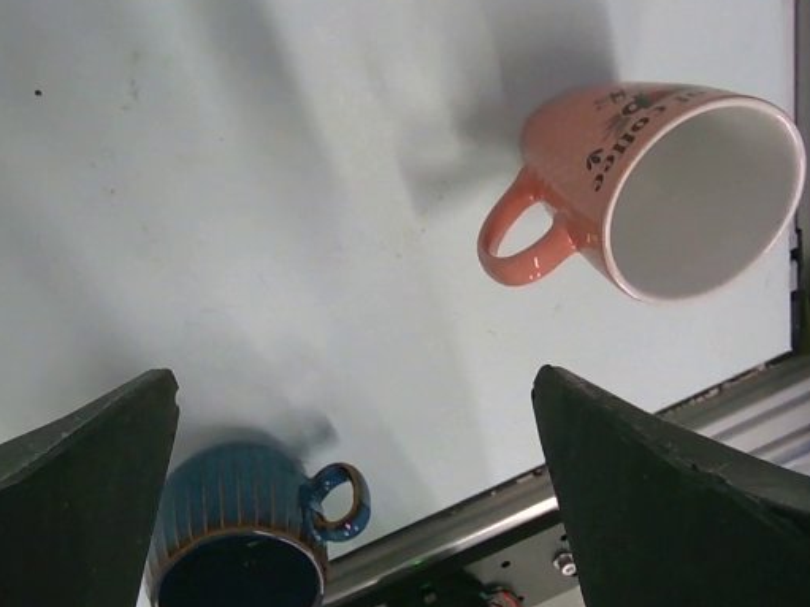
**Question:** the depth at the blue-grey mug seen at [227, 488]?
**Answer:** 26.6 centimetres.

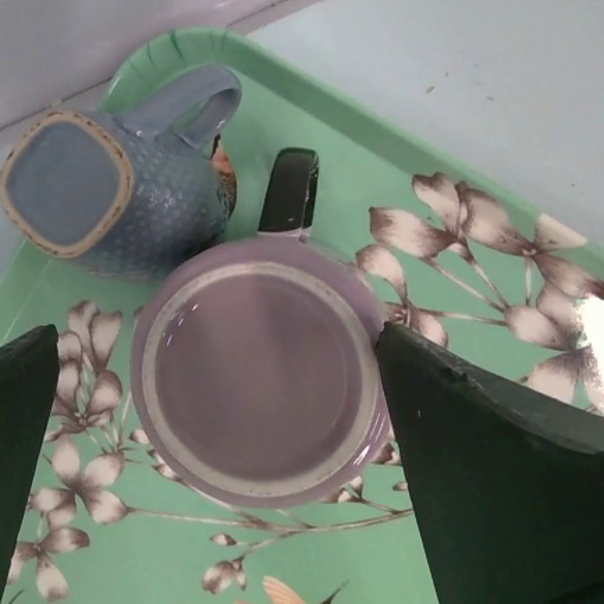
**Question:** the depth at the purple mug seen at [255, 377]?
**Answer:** 16.2 centimetres.

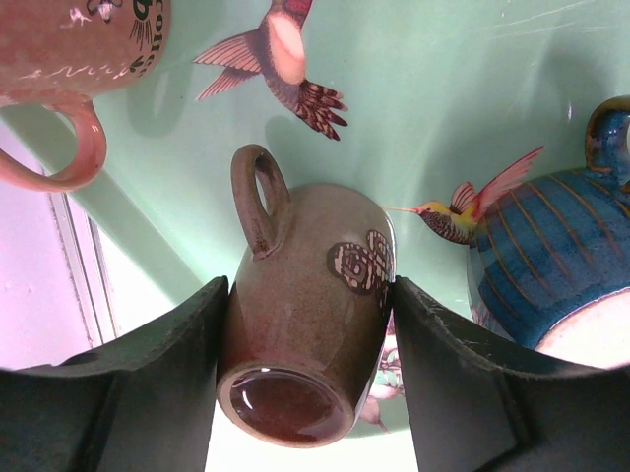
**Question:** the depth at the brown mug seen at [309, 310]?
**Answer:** 11.6 centimetres.

